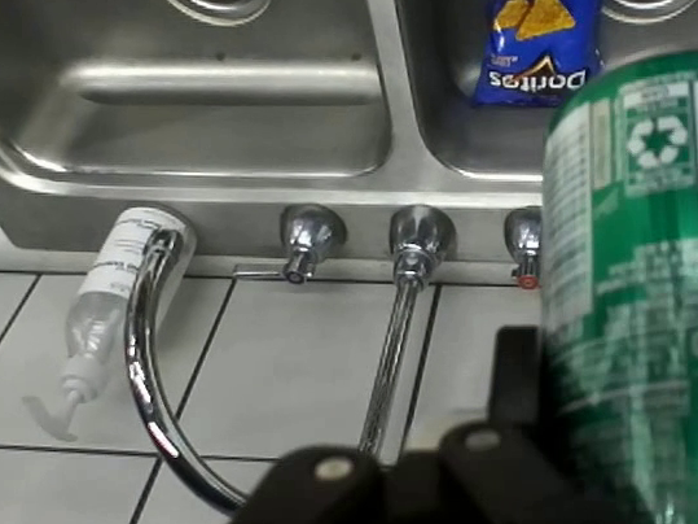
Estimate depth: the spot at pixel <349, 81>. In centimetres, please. The depth is 85.9 cm.
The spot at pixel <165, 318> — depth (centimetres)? Somewhere near 91.1 cm.
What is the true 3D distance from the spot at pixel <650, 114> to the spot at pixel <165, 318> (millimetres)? Best guess: 793 mm.
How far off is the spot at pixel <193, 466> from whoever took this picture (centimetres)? It's 61.5 cm away.
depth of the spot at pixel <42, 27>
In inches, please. It's roughly 35.5 in from the lens.
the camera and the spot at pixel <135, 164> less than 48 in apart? yes
